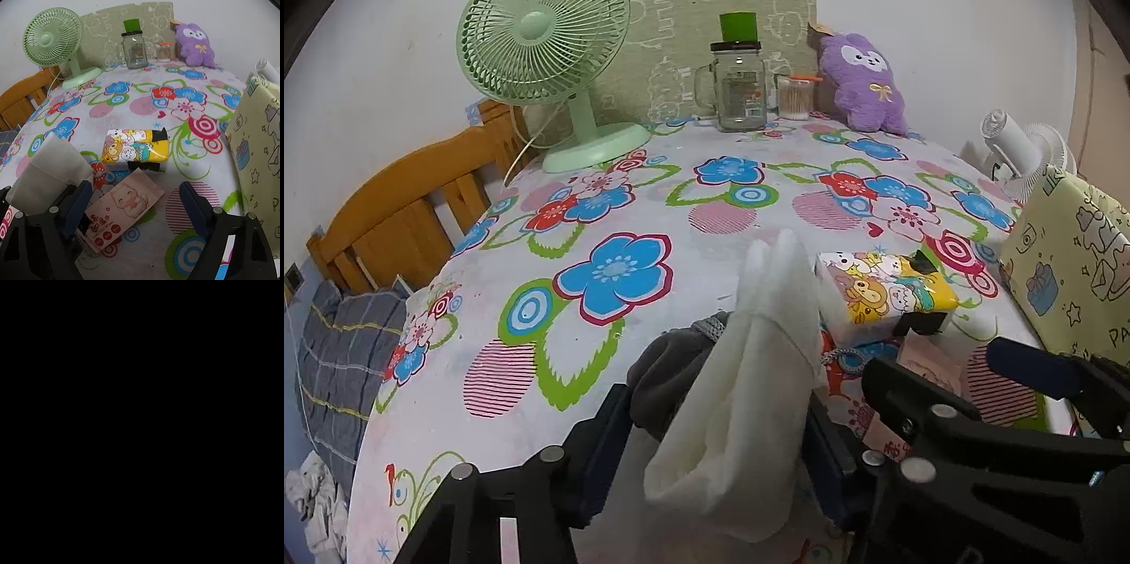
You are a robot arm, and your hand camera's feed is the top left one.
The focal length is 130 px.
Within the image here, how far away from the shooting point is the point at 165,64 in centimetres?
42.2

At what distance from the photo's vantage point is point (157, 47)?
0.417m

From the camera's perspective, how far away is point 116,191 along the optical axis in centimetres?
12.0

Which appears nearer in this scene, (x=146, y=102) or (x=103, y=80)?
(x=146, y=102)

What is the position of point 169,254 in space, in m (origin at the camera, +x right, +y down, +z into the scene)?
(0.028, 0.102, 0.084)

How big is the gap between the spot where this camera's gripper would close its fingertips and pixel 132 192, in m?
0.010

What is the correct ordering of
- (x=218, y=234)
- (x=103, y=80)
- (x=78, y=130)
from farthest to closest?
(x=103, y=80) > (x=78, y=130) > (x=218, y=234)

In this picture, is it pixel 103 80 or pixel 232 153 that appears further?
pixel 103 80

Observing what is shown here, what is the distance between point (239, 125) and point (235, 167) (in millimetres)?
53

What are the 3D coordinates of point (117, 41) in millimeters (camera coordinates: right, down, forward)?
(-90, -423, 446)

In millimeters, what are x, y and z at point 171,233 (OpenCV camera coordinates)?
(31, 85, 98)

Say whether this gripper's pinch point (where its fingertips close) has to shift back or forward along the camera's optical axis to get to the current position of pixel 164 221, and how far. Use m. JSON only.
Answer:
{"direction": "back", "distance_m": 0.019}

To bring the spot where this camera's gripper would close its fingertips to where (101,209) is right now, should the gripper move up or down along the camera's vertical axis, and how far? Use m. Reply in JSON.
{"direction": "down", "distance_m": 0.021}

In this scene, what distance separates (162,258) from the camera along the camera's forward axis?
8.2 cm

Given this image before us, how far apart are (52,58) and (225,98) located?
487mm

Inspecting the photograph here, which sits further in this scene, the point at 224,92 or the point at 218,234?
the point at 224,92

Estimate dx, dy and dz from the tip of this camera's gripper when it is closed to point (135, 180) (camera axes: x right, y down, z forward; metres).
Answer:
(-0.001, -0.003, 0.003)

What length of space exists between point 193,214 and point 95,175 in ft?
0.401

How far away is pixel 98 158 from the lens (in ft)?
0.562

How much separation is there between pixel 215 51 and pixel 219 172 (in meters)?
0.621

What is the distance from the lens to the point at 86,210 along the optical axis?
0.106 meters

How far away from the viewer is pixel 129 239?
0.099m

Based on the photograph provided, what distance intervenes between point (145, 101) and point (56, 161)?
0.196 m

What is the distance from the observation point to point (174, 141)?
17.3 cm

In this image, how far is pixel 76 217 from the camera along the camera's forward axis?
7.0 cm

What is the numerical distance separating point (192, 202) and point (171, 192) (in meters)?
0.047

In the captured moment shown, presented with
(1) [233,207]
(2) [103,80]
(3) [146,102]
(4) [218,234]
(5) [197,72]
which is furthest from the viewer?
(2) [103,80]
